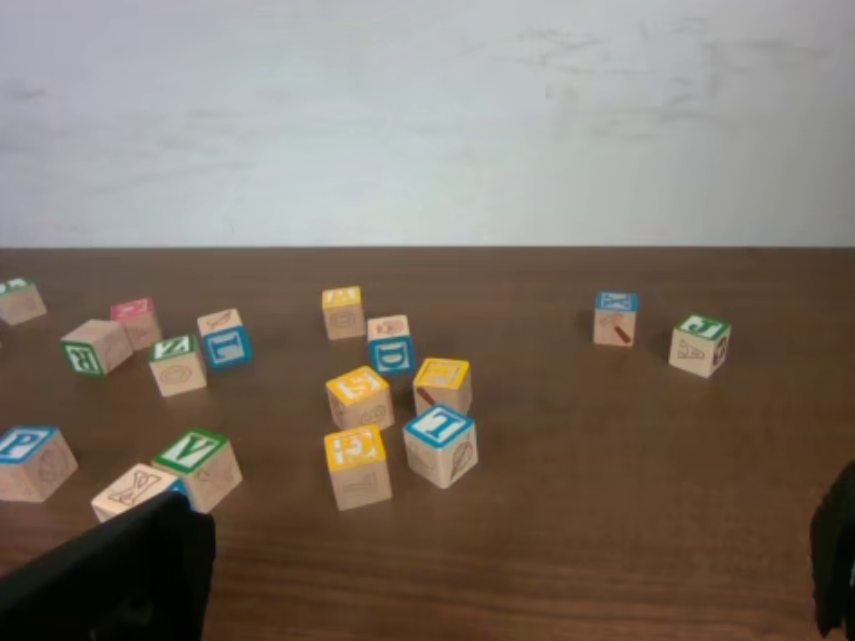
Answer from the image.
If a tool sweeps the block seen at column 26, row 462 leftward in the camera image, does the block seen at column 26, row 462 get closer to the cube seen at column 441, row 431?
No.
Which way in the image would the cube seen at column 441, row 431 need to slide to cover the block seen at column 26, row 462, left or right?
Left.
